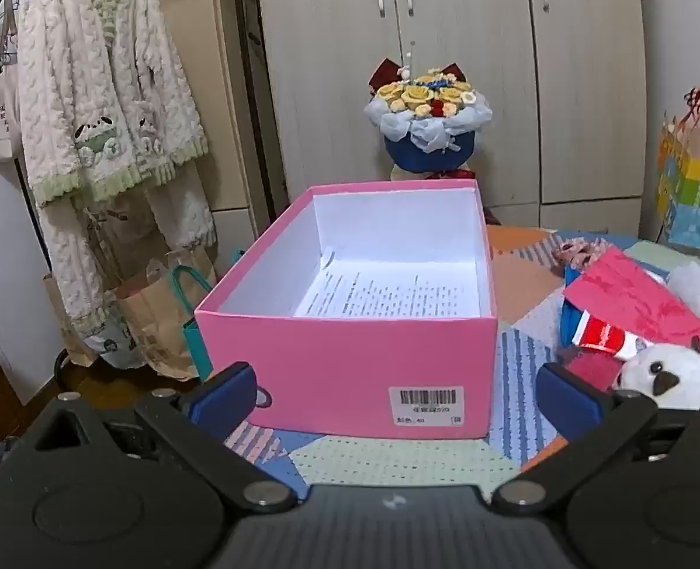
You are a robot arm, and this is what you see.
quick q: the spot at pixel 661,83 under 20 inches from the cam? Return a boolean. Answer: false
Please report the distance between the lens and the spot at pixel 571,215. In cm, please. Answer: Approximately 113.8 centimeters.
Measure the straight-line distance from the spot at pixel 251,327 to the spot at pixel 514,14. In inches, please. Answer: Roughly 41.7 inches.
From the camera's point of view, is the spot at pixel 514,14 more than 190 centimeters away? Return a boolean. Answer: false
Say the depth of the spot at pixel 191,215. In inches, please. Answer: Close to 51.0 inches.
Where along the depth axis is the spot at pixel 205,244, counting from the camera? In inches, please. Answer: Roughly 53.5 inches.
